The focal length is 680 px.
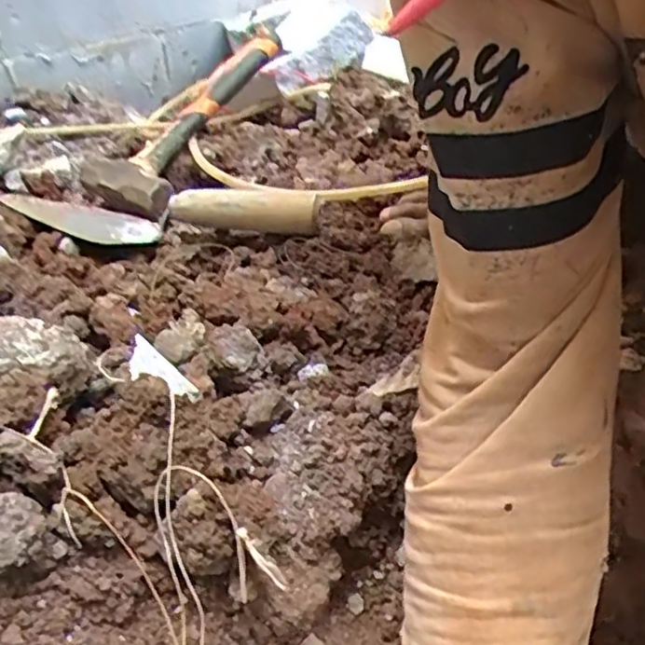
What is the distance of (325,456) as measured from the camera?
0.367 meters

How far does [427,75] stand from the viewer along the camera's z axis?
281 mm

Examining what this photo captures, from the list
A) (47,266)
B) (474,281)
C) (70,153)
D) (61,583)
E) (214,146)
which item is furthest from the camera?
(70,153)

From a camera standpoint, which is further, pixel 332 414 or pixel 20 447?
pixel 332 414

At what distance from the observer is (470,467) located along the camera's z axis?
0.294m

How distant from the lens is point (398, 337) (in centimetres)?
45.3

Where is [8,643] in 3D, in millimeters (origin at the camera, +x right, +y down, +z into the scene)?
(-139, 142, 303)

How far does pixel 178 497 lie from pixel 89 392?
0.104 m

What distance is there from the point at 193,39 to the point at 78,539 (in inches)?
41.14

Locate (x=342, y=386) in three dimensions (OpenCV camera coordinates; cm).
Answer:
(1.2, 3.9, 41.4)

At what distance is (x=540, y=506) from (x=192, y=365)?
0.739 ft

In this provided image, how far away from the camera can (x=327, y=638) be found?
378 mm

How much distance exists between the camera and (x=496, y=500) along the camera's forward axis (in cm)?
29.2

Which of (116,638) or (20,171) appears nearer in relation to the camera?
(116,638)

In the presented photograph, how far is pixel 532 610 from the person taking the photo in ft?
0.940

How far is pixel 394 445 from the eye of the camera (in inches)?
15.13

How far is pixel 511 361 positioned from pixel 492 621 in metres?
0.109

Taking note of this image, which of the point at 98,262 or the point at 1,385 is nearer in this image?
the point at 1,385

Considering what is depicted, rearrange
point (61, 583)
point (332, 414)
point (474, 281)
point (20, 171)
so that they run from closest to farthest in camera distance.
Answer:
1. point (474, 281)
2. point (61, 583)
3. point (332, 414)
4. point (20, 171)

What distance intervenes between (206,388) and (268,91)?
2.191ft

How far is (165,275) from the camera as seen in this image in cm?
53.5

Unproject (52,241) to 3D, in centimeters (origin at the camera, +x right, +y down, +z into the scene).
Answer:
(-23.1, -6.9, 58.4)

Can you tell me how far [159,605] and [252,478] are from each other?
0.256 ft
